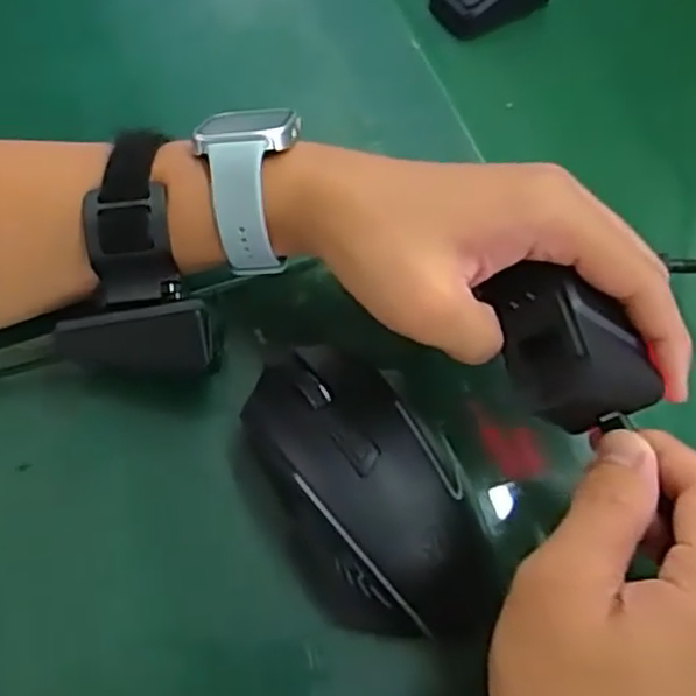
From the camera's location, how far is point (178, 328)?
0.316 meters

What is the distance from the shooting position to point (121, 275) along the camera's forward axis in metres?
0.318

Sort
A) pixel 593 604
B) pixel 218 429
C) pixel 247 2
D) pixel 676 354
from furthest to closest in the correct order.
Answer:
pixel 247 2
pixel 218 429
pixel 676 354
pixel 593 604

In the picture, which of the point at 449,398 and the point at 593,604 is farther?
the point at 449,398

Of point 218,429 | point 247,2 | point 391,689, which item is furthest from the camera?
point 247,2

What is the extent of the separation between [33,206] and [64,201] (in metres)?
0.014

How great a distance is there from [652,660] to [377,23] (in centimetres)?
34.5

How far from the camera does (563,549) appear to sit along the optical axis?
27.5 centimetres

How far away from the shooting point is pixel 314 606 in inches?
13.46

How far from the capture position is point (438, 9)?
45.9 cm

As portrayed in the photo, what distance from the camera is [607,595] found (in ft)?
0.890

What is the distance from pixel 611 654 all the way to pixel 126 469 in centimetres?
19.9

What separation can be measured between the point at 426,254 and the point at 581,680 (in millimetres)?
132

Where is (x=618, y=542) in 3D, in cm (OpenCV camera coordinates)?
(8.1, 5.8, 27.7)

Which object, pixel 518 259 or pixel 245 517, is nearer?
pixel 518 259

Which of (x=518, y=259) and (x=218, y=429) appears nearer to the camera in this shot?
(x=518, y=259)

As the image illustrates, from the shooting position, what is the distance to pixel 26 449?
1.130 feet

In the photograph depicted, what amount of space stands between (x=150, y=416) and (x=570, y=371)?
18.2cm

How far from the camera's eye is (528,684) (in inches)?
10.54

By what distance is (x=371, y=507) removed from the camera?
0.306 m

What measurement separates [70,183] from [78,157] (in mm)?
15

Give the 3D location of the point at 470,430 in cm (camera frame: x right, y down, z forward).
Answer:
(5.1, 3.4, 37.1)

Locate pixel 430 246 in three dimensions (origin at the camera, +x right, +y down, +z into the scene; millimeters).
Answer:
(27, -36, 273)
